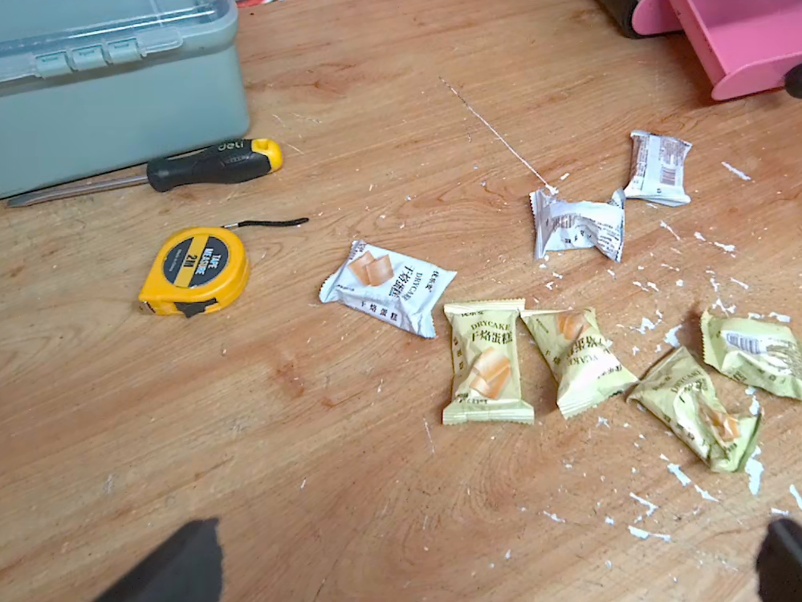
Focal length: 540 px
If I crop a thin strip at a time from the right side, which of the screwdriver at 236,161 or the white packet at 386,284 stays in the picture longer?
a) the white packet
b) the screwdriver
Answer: b
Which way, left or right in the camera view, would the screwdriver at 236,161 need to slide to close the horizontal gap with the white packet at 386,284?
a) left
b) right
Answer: b
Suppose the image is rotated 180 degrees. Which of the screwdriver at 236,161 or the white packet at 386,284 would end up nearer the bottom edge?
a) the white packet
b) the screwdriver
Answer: b
